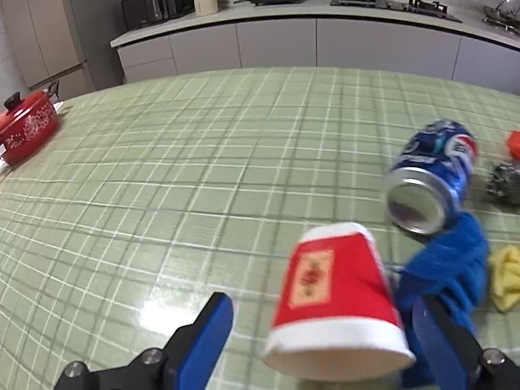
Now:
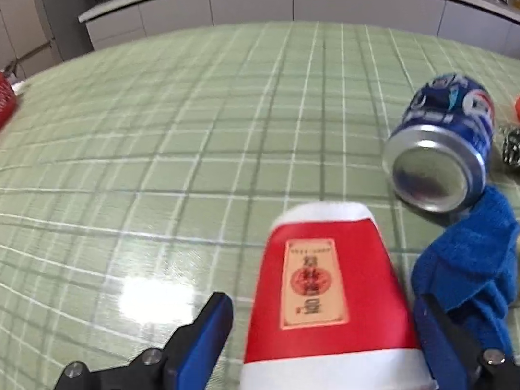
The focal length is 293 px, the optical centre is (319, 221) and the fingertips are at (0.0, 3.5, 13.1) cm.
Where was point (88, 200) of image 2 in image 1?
[141, 216]
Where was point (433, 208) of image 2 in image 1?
[418, 231]
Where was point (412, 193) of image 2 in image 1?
[403, 219]
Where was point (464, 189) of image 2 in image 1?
[441, 216]
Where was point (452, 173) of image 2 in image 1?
[431, 203]
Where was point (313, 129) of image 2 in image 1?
[330, 168]
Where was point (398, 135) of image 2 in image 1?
[392, 174]
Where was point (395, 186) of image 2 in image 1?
[390, 214]
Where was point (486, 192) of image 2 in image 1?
[460, 217]
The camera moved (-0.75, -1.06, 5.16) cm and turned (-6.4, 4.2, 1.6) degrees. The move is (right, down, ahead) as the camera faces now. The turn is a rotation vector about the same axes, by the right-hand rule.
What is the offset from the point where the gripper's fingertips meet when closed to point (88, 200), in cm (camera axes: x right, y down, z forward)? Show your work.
Match in image 1: (141, 216)
Lens distortion: too large to triangulate
Depth ~ 17.4 cm
Right of the camera ~ -17.8 cm
Down from the camera ~ -1.6 cm
Offset = (right, down, depth) - fingertips = (-17.8, -1.6, 17.4) - (0.0, 3.5, 13.1) = (-17.8, -5.1, 4.3) cm
Between the fingers? no
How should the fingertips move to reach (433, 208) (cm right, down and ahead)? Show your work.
Match in image 1: (418, 231)
Lens distortion: small
With the camera's turn undone = (418, 231) rotated by (6.4, -4.2, -1.6) degrees = (395, 196)
Parallax in x = 395 - 433 = -38 px
Pixels from centre = 395 - 319 = 76 px
Depth = (focal length * move right - pixels from centre * move ahead) / parallax = (293 * (-0.75) - 76 * 5.16) / (-38) = (-219.75 - 392.16) / (-38) = -611.91 / (-38) = 16.1 cm
Right of the camera ~ 6.7 cm
Down from the camera ~ -0.7 cm
Offset = (right, down, depth) - fingertips = (6.7, -0.7, 16.1) - (0.0, 3.5, 13.1) = (6.7, -4.2, 3.0) cm
Between the fingers? no
